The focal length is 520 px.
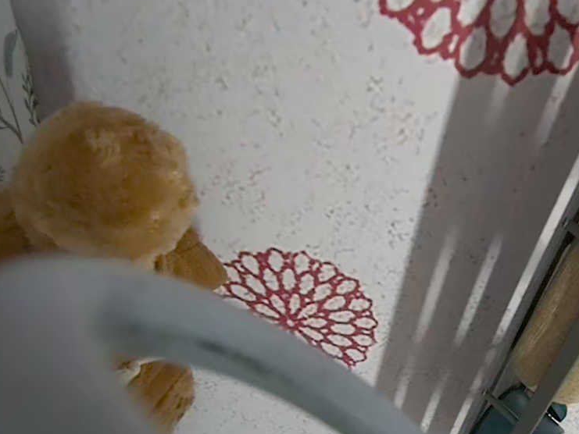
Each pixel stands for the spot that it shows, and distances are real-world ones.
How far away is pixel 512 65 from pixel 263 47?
164 millimetres

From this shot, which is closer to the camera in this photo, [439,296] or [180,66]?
[180,66]

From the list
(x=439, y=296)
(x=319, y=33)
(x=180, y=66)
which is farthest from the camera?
(x=439, y=296)

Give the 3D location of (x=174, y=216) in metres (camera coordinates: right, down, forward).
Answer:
(-0.047, 0.002, 0.248)

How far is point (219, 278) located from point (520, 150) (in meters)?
0.246

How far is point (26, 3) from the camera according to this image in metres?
0.385

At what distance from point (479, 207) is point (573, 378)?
148mm

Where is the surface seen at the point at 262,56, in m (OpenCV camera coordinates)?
(-0.013, -0.097, 0.377)

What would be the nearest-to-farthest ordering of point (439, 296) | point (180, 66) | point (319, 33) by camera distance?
point (319, 33) < point (180, 66) < point (439, 296)

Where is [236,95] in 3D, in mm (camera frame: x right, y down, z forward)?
(-32, -76, 397)

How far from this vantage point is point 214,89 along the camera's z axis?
0.397 metres

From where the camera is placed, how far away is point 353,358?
52.9cm

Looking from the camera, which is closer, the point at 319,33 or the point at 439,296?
the point at 319,33

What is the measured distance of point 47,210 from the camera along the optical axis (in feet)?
0.778

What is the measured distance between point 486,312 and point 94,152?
0.355m

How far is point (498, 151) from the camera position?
0.371 meters

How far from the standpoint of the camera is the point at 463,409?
1.773ft

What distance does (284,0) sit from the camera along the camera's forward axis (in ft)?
1.161

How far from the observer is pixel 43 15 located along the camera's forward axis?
389mm

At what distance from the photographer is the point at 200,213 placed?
463 mm

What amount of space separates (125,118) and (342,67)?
0.546ft

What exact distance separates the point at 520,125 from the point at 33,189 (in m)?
0.289

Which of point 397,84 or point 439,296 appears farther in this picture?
point 439,296
